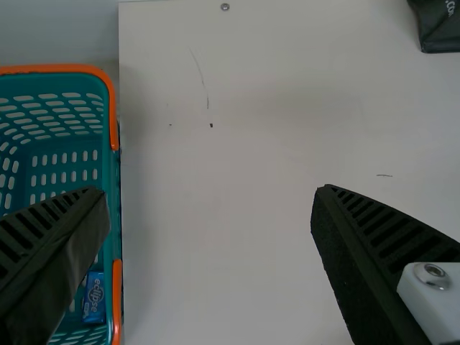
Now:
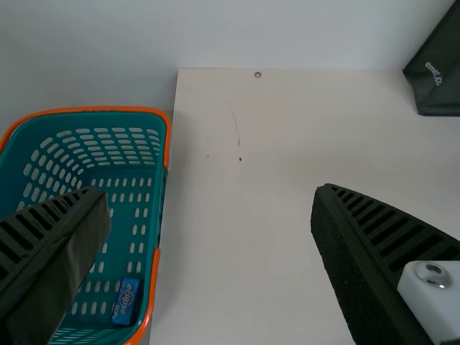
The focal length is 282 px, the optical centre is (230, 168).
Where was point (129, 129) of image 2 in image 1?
[63, 94]
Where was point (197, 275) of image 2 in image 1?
[171, 274]
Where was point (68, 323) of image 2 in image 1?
hidden
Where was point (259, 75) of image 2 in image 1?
[226, 7]
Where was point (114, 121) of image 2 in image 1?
[39, 85]
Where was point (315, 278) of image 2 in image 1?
[308, 262]
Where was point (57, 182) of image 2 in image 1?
out of view
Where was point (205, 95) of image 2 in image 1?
[158, 40]
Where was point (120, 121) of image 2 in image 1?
[47, 86]
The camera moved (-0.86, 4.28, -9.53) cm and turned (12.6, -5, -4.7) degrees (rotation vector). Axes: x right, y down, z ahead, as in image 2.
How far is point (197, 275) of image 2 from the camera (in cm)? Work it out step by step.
In image 1: (171, 274)
Lens distortion: small
With the camera's turn undone = (171, 274) rotated by (-12.6, 5, 4.7) degrees = (179, 345)
Disparity in y = 345 − 275 = 70 px
Pixels from centre = 345 − 168 = 177 px
Depth = (focal length × move down − pixels from centre × move ahead) ÷ disparity = (282 × 4.28 − 177 × (-9.53)) ÷ 70 = (1206.96 − (-1686.81)) ÷ 70 = 2893.77 ÷ 70 = 41.3 cm
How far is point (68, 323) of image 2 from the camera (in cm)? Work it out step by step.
In image 1: hidden, so can't triangulate
Depth by eye ≈ 49.6 cm
